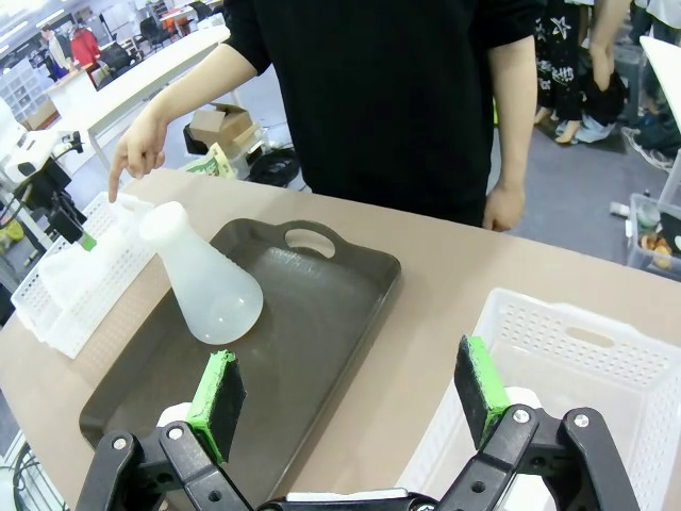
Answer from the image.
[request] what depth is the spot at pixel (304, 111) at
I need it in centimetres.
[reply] 57 centimetres
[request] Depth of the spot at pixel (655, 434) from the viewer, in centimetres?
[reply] 24 centimetres
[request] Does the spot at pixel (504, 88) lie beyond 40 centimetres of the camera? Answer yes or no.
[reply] Yes
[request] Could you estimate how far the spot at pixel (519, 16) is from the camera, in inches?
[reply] 15 inches
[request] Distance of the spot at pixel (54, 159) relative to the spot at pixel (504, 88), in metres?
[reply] 0.66 metres
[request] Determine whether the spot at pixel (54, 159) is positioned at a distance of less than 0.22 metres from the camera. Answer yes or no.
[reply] No
